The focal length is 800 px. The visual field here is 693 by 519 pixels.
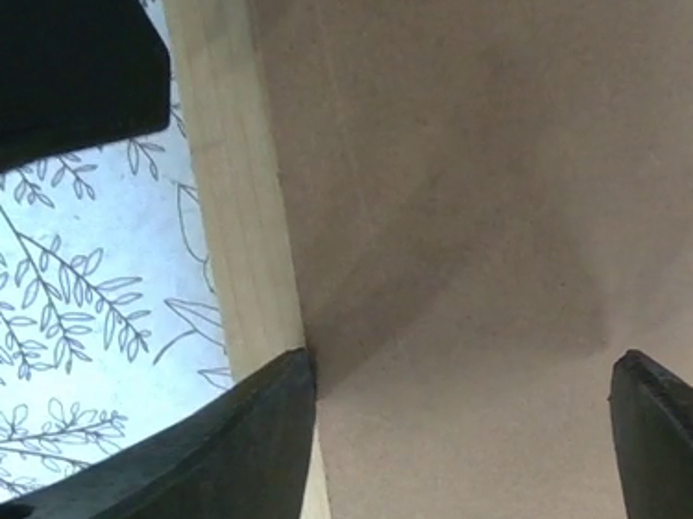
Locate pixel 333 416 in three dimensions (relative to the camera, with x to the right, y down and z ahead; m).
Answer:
(-0.002, 0.031, 0.159)

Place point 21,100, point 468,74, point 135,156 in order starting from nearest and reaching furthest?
1. point 21,100
2. point 468,74
3. point 135,156

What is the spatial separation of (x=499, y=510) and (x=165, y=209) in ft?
0.30

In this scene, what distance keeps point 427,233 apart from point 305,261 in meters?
0.02

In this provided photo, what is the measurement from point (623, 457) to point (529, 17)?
0.08 meters

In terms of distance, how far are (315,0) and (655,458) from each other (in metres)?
0.09

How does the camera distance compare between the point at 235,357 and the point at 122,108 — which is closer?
the point at 122,108

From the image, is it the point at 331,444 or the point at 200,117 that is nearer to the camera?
the point at 200,117

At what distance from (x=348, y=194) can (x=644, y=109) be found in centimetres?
5.5

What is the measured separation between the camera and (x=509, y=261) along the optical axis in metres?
0.15

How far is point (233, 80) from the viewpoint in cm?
13.7

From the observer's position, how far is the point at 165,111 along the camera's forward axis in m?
0.12

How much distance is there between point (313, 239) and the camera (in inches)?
5.76

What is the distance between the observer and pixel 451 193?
0.469 feet

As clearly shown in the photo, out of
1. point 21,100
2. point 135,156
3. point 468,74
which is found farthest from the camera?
point 135,156

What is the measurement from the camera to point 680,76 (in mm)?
134

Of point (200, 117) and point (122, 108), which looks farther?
point (200, 117)

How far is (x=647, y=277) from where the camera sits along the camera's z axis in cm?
14.9

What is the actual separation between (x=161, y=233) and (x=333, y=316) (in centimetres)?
3.8

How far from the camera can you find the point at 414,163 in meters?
0.14

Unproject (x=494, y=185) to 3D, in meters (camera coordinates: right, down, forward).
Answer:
(0.027, -0.013, 0.142)

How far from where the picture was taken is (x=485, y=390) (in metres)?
0.16

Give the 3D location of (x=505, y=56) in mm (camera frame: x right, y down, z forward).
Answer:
(27, -35, 134)
